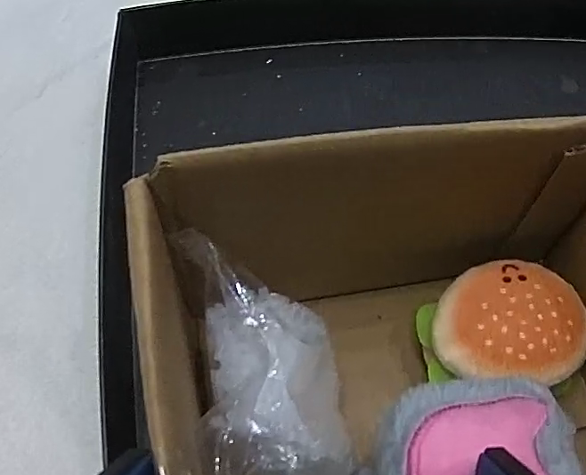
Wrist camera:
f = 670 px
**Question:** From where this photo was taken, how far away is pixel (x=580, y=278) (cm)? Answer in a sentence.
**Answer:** The depth of pixel (x=580, y=278) is 22.9 centimeters.

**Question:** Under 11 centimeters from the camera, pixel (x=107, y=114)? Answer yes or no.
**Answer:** No

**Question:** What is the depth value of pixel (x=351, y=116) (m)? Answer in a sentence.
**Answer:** The range from the camera to pixel (x=351, y=116) is 0.306 meters.

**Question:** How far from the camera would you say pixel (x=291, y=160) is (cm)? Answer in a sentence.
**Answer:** Pixel (x=291, y=160) is at a depth of 17.5 centimeters.

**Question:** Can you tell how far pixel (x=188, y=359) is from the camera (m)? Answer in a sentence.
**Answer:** Pixel (x=188, y=359) appears at a camera distance of 0.183 meters.

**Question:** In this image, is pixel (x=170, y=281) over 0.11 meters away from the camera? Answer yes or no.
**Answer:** Yes

